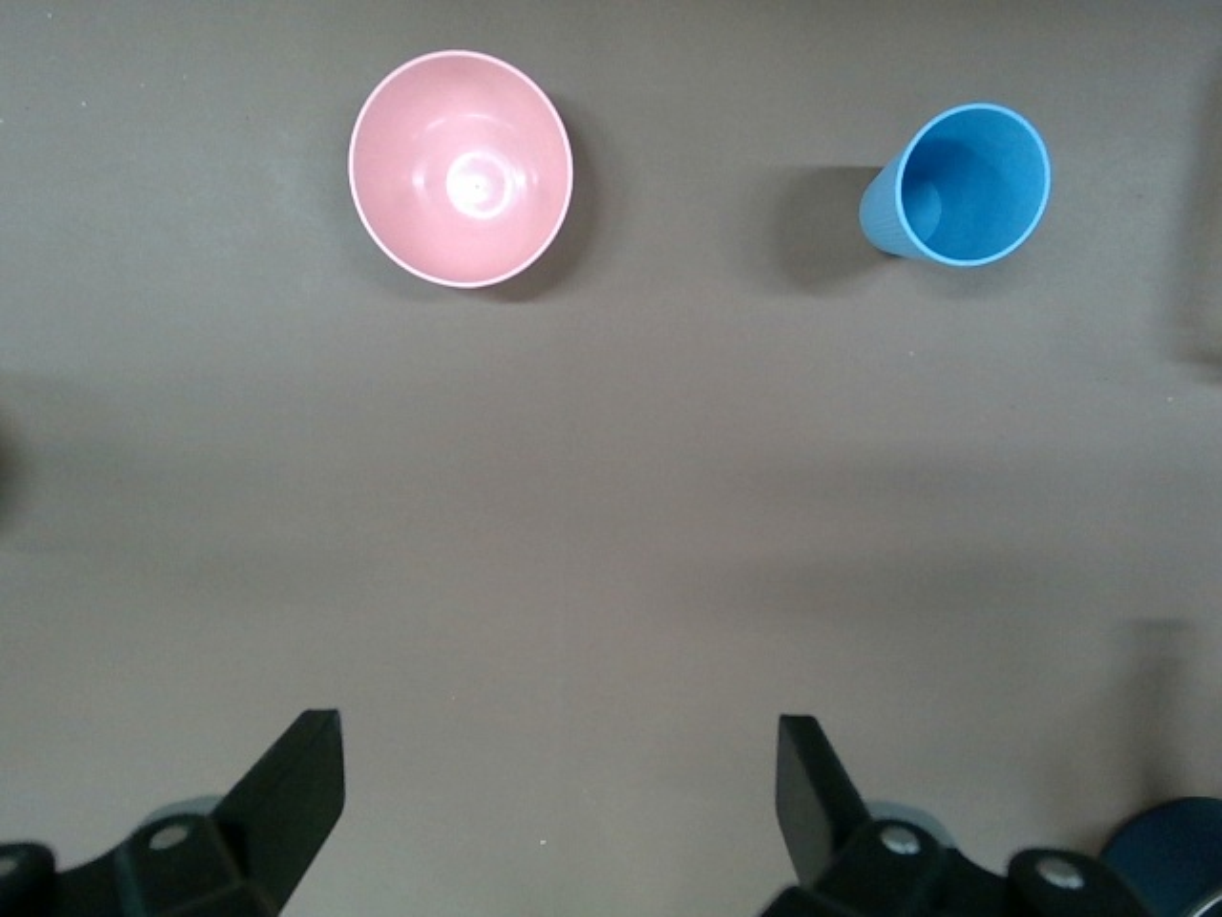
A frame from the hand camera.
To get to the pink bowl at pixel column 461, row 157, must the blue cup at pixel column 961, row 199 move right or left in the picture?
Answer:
Left
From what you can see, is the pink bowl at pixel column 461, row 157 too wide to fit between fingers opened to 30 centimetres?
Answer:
No
